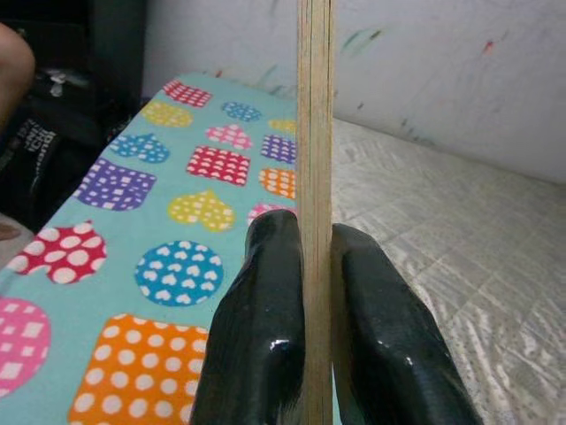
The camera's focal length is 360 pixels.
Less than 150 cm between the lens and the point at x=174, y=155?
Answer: Yes
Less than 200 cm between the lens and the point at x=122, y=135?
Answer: Yes
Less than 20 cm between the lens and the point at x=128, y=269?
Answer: No
